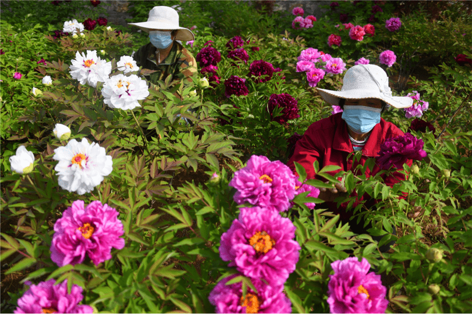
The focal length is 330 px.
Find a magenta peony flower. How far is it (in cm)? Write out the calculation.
Pixel: (261, 245)
Edges: (232, 223), (294, 270)
Span in the image = sqrt((294 - 232)^2 + (270 - 223)^2) = 78 px
Actual span ≈ 15.7 cm
Depth = focal length * actual span / span in the image = 330 * 15.7 / 78 = 66.4 cm
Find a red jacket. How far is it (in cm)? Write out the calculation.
Pixel: (337, 151)
Edges: (295, 150), (411, 160)
Span in the image = sqrt((411 - 295)^2 + (160 - 150)^2) = 116 px
Actual span ≈ 46.8 cm
Depth = focal length * actual span / span in the image = 330 * 46.8 / 116 = 133.1 cm
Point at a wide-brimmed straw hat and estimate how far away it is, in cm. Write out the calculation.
Pixel: (365, 87)
Edges: (317, 89), (412, 99)
Span in the image = sqrt((412 - 317)^2 + (99 - 89)^2) = 96 px
Actual span ≈ 36.7 cm
Depth = focal length * actual span / span in the image = 330 * 36.7 / 96 = 126.2 cm
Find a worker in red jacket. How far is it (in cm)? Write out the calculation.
Pixel: (351, 135)
Edges: (330, 208), (371, 64)
Span in the image = sqrt((371 - 330)^2 + (208 - 64)^2) = 150 px
Actual span ≈ 59.1 cm
Depth = focal length * actual span / span in the image = 330 * 59.1 / 150 = 130.0 cm
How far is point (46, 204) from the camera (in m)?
0.874
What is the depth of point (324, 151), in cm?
132.3
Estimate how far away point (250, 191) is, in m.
0.737
